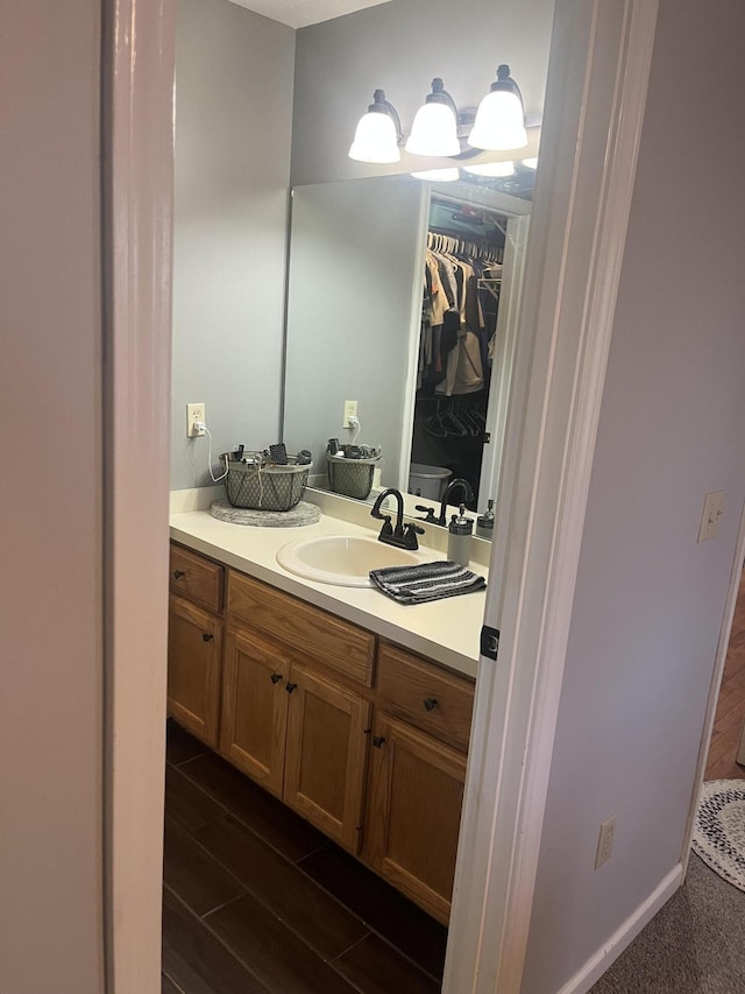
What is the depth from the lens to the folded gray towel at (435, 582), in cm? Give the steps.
Edges: (375, 588), (482, 575)
True size parallel to the image plane ≈ 29.5 cm
Apparent size = sqrt((482 - 375)^2 + (588 - 575)^2) = 108 px
Focal length ≈ 760 px
Depth = focal length * true size / apparent size = 760 * 29.5 / 108 = 207.6 cm
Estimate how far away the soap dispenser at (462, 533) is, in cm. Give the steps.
Edges: (462, 505), (460, 566)
True size parallel to the image plane ≈ 18.3 cm
Apparent size = sqrt((462 - 460)^2 + (566 - 505)^2) = 61 px
Depth = focal length * true size / apparent size = 760 * 18.3 / 61 = 228.0 cm
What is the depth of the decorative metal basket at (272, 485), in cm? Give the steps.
Edges: (223, 478), (307, 485)
True size parallel to the image plane ≈ 30.0 cm
Apparent size = sqrt((307 - 223)^2 + (485 - 478)^2) = 84 px
Depth = focal length * true size / apparent size = 760 * 30.0 / 84 = 271.4 cm
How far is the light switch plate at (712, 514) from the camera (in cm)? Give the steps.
Edges: (715, 491), (705, 541)
True size parallel to the image plane ≈ 11.9 cm
Apparent size = sqrt((715 - 705)^2 + (541 - 491)^2) = 51 px
Depth = focal length * true size / apparent size = 760 * 11.9 / 51 = 177.3 cm
